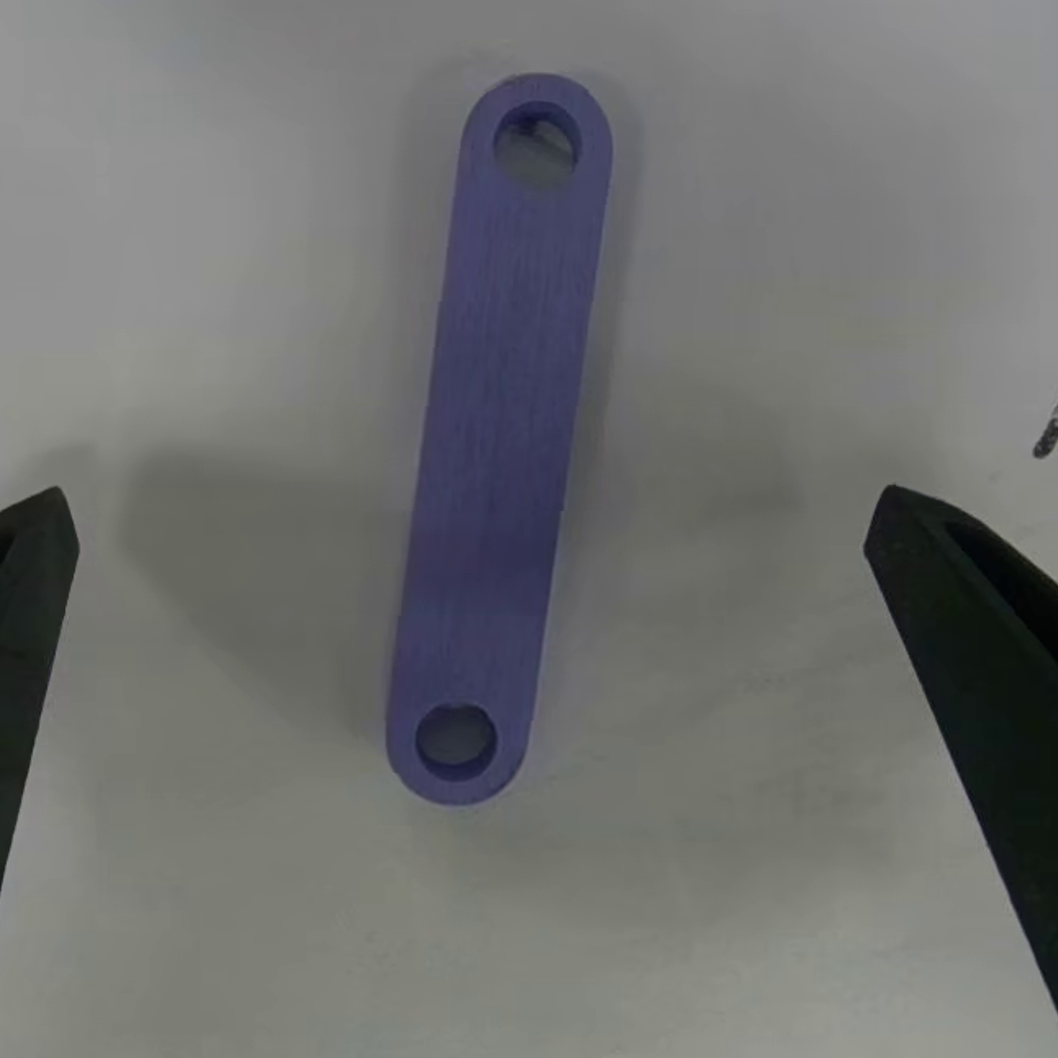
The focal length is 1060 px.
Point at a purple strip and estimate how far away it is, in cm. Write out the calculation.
Location: (503, 446)
Endpoints: (450, 805), (547, 76)
Size in the image = √((547 - 450)² + (805 - 76)²) = 735 px
Actual size ≈ 8.8 cm
Distance = focal length · actual size / size in the image = 1060 · 8.8 / 735 = 12.7 cm
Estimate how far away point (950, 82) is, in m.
0.131
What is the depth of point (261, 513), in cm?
13.8
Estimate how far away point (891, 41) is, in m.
0.130
